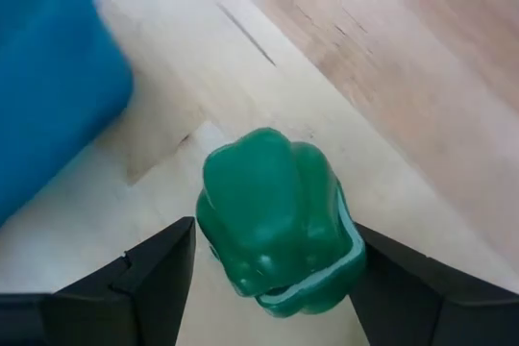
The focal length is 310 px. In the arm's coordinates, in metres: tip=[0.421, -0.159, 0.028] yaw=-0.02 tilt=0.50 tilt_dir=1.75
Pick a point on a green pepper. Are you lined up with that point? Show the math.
Green pepper: at (279, 216)
Where the gripper would land: (266, 230)
Gap right in the image: about 0.004 m
Gap up in the image: about 0.004 m
Image right, in the arm's axes = (cos(yaw), sin(yaw)) = (cos(-0.02), sin(-0.02)) = (1.000, -0.020)
Image up, in the arm's axes = (-sin(yaw), cos(yaw)) = (0.020, 1.000)
Move = gap right * image right + gap up * image up = 0.004 * (1.000, -0.020) + 0.004 * (0.020, 1.000) = (0.004, 0.004) m
New position = tip + move = (0.421, -0.159) + (0.004, 0.004) = (0.425, -0.155) m
Distance to move = sqrt(0.004^2 + 0.004^2) = 0.006 m
Lined up (within 0.02 m)? 0.006 < 0.02, so yes
